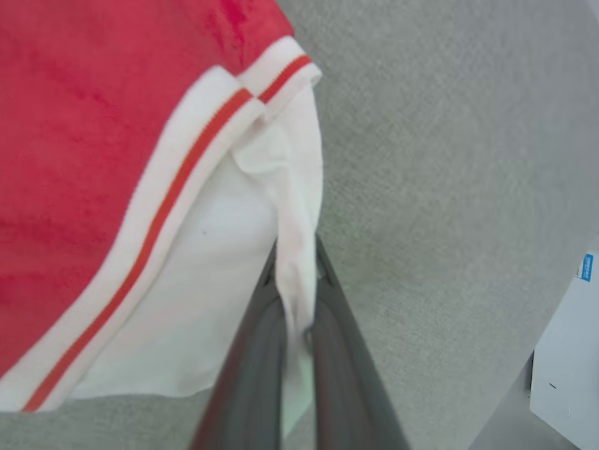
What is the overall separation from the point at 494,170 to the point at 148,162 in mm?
187

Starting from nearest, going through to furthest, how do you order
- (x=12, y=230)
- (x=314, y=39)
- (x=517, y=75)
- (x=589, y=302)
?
(x=12, y=230)
(x=314, y=39)
(x=517, y=75)
(x=589, y=302)

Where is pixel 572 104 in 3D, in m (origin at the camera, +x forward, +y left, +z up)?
(0.211, -0.194, 0.085)

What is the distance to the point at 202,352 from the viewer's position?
5.17 inches

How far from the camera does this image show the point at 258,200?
4.65 inches

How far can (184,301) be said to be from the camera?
4.86 inches

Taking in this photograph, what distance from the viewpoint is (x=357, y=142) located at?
0.140 metres

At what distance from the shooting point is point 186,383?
0.442ft

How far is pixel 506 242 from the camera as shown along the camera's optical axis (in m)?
0.204

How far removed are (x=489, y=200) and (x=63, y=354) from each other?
22.9 centimetres

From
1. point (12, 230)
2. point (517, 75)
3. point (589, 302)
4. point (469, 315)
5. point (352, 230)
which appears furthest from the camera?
point (589, 302)

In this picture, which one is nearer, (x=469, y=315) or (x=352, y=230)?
(x=352, y=230)

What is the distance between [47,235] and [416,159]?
16.1 cm

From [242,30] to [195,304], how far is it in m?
0.106

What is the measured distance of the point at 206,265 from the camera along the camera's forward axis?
121 millimetres

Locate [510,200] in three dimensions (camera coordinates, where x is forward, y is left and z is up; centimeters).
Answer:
(19.5, -13.5, 1.6)

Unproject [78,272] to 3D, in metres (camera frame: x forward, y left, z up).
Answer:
(0.107, 0.080, -0.017)

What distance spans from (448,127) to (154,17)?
0.468 feet

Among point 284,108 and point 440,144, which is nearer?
point 284,108

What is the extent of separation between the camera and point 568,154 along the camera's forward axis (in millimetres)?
217

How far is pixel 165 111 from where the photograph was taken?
0.103 m

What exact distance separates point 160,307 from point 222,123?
76 millimetres

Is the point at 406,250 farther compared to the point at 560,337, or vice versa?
the point at 560,337
